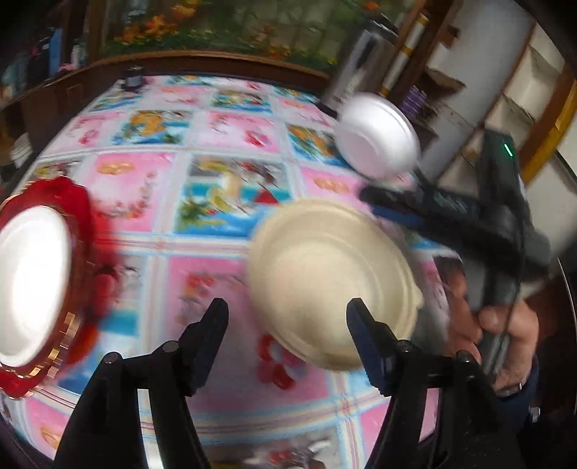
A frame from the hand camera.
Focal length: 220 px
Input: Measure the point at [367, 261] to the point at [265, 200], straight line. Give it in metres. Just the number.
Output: 0.129
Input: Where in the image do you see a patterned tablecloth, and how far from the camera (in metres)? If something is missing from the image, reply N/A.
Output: [216, 119], 0.324 m
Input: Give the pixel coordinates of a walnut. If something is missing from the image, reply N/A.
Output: N/A
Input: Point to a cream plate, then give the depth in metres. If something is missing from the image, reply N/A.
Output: [324, 267], 0.194 m
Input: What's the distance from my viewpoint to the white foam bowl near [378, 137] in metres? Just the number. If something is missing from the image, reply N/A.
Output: 0.258
